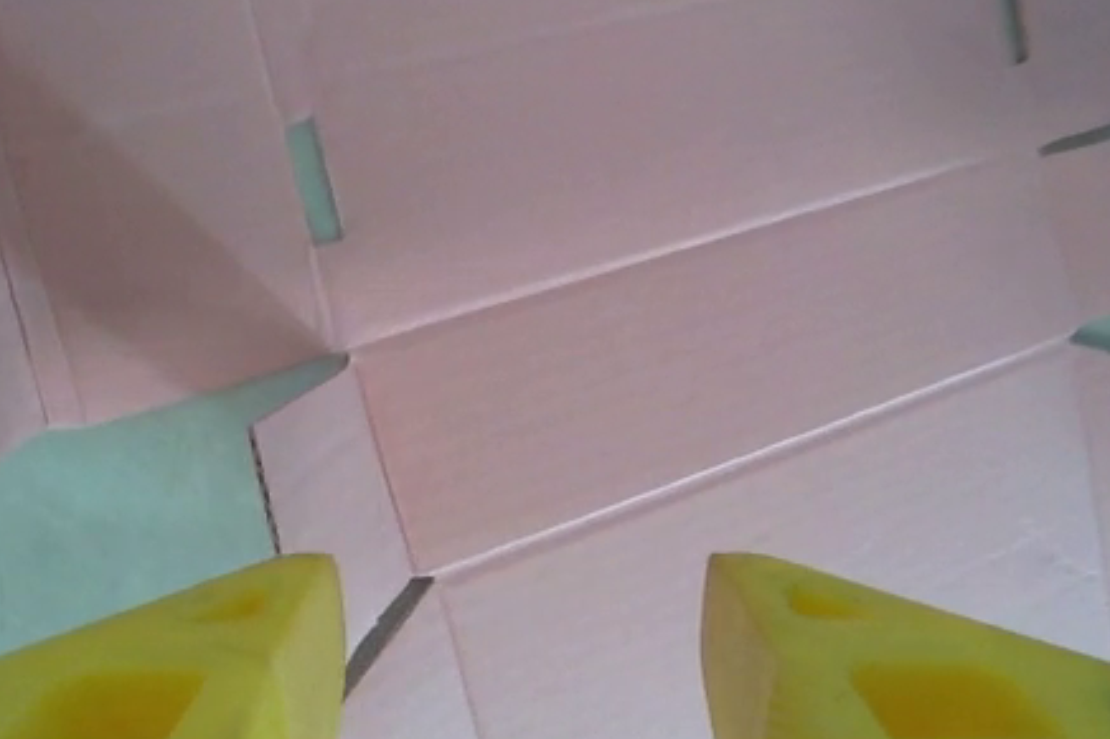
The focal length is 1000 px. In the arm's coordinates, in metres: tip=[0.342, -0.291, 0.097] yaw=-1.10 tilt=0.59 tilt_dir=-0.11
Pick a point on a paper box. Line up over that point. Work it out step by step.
Paper box: pixel (682, 128)
Where the gripper would land: (363, 465)
Offset right in the image ≈ 0.058 m
Offset up in the image ≈ 0.057 m
Image right, in the arm's axes = (cos(yaw), sin(yaw)) = (cos(-1.10), sin(-1.10)) = (0.454, -0.891)
Image up, in the arm's axes = (-sin(yaw), cos(yaw)) = (0.891, 0.454)
Move = offset right · image right + offset up · image up = 0.058 · (0.454, -0.891) + 0.057 · (0.891, 0.454) = (0.077, -0.026) m
Goal = tip + move = (0.342, -0.291) + (0.077, -0.026) = (0.419, -0.317) m
Length of the move = √(0.077² + (-0.026)²) = 0.081 m
Already lined up (within 0.02 m)? 0.081 ≥ 0.02, so no
